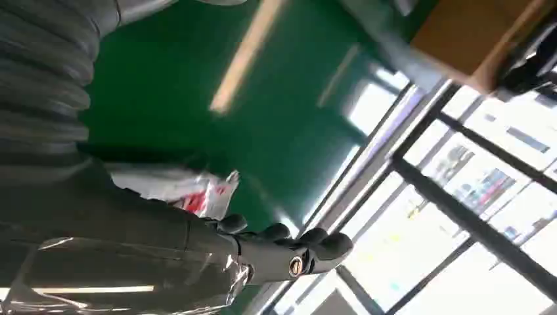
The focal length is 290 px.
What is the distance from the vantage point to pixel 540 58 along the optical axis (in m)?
0.418

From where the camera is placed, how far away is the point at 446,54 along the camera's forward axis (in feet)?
1.440

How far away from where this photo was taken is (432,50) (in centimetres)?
45.3

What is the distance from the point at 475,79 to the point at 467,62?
3.6 cm

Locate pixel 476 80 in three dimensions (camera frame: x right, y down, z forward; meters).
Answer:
(0.307, -0.123, 0.438)

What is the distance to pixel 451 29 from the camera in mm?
428

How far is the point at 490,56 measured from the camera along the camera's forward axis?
40.4cm

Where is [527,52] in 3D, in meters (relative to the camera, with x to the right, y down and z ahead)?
(0.400, -0.172, 0.453)

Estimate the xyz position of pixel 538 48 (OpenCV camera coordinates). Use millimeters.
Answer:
(394, -168, 427)

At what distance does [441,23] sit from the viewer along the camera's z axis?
0.437 m

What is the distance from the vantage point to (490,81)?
46.7cm

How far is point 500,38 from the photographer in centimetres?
38.8

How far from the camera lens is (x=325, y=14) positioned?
0.353m
